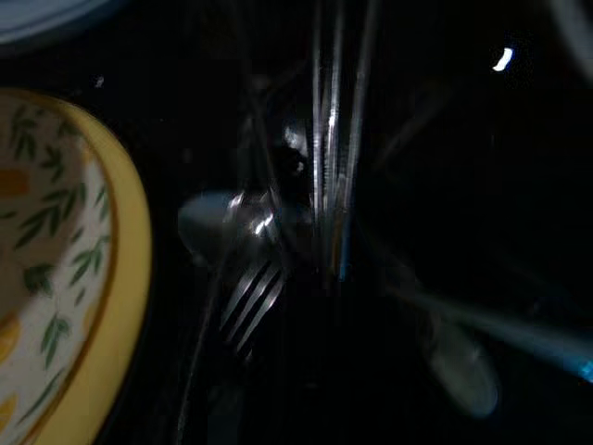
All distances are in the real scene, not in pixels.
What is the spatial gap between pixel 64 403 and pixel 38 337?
0.092 ft

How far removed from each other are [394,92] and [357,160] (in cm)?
4.9

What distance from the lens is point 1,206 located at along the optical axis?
143mm

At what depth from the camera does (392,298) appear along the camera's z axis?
0.094m

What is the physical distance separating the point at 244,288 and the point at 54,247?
0.264 feet

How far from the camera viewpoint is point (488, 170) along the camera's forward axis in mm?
129

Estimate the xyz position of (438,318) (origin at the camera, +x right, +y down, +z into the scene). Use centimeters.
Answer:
(3.6, 2.4, 9.5)

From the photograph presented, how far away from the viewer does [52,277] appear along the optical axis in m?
0.131

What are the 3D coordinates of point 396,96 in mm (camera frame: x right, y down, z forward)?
(39, -49, 146)

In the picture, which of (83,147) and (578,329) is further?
(83,147)

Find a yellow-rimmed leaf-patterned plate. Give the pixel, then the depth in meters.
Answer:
[65,277], 0.129 meters

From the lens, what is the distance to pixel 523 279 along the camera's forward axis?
10.8 centimetres

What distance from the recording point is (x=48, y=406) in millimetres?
108

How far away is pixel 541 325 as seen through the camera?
0.097 metres

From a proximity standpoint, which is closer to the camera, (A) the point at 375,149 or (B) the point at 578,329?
(B) the point at 578,329

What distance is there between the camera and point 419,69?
0.153 meters

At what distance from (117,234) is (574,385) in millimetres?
135
